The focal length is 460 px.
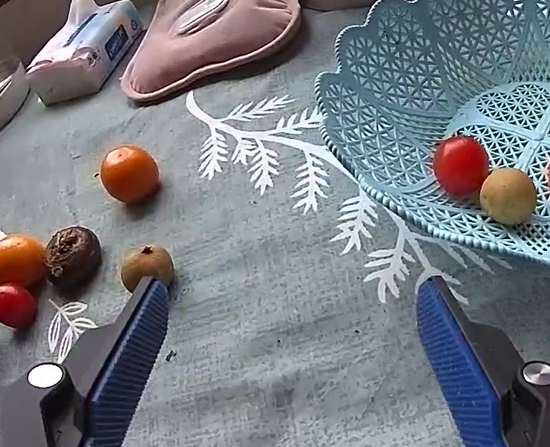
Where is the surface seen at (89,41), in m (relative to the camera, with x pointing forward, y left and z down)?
(0.421, 0.196, -0.184)

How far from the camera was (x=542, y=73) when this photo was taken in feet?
0.769

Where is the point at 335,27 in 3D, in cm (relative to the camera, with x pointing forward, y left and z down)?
(34.7, -5.0, -16.0)

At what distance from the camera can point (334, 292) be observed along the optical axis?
20.3 cm

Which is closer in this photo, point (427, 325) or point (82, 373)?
point (82, 373)

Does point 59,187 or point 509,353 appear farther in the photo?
point 59,187

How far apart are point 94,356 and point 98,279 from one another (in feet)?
0.612

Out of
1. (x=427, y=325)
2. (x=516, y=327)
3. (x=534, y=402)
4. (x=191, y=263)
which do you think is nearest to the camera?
(x=534, y=402)

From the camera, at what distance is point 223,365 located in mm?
197

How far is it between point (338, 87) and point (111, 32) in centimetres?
33.6

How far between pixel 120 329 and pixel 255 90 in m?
0.254

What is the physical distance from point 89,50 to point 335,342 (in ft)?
1.277

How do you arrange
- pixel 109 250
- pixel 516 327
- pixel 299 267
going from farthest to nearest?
pixel 109 250 > pixel 299 267 > pixel 516 327

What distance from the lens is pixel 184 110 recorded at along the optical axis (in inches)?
13.37

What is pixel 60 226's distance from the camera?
12.22 inches

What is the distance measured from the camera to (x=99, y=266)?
27.0 cm

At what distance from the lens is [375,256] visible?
0.208 metres

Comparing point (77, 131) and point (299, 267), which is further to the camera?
point (77, 131)

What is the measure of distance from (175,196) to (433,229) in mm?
181

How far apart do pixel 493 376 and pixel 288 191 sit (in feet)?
0.608

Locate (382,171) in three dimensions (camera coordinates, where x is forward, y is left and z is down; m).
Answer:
(0.204, -0.049, -0.024)

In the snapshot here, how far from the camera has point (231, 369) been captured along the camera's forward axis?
194mm

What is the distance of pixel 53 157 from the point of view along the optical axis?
14.54 inches
